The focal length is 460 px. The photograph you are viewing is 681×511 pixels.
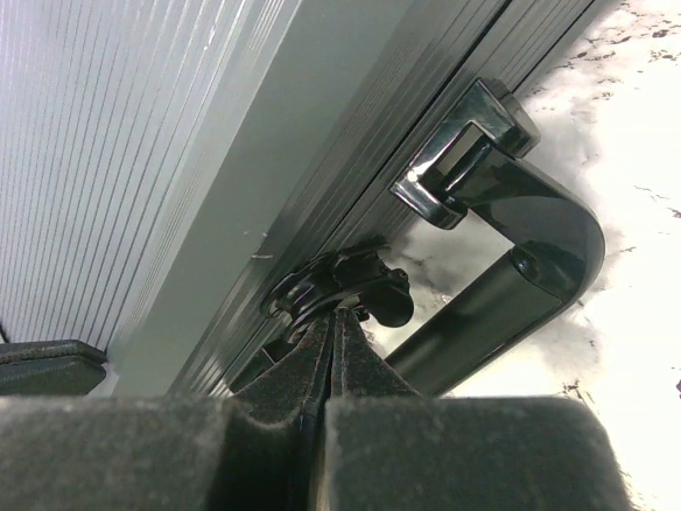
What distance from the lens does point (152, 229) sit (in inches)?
4.24

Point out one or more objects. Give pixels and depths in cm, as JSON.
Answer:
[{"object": "carrying handle", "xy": [517, 271], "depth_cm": 13.5}, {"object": "black latch", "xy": [336, 285], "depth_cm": 13.9}]

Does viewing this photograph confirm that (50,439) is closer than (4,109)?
Yes

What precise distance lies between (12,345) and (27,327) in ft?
0.23

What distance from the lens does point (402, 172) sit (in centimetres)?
12.2

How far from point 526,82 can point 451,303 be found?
73 millimetres

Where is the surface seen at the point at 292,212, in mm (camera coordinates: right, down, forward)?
(-11, -9, 103)

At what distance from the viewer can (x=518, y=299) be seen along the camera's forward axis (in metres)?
0.14

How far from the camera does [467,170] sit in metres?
0.12

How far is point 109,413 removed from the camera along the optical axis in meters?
0.03

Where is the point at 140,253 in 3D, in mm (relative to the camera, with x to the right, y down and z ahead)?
(-49, 0, 114)

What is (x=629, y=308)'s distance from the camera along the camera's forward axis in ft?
0.45

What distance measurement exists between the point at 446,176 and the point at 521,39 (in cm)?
3.6

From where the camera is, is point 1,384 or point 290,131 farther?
point 1,384

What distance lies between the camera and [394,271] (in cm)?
15.8

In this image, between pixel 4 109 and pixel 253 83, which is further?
pixel 4 109

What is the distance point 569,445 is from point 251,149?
0.247ft

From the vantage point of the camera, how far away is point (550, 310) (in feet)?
0.46
